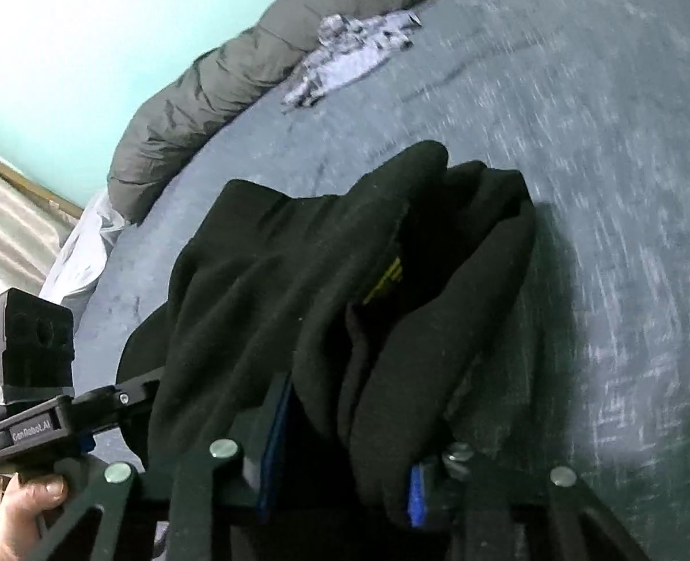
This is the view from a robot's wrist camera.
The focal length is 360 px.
- What is the distance between the camera and point 493,105? Tell me briefly.
- Somewhere near 26.1 cm.
- what is the distance from camera to point 188,160 minus the distance to point 268,357
Tell me briefly.
- I'd say 77.2 cm.
- What's the range from the camera to point 527,338? Tell me briefly.
- Roughly 15.9 cm from the viewpoint.
- Depth reading at point 477,238? Tell me briefly.
- Maybe 14.7 cm.
- Which object has the greater depth, point 512,112 or point 455,465? Tell me briefly.
- Point 512,112 is further.
- What is the distance between point 493,105 and point 455,465, measured point to point? Tell me briefly.
- About 28.9 cm.
- Now find how far point 268,357 is from point 527,338. Tell me briefly.
- Just about 12.3 cm.
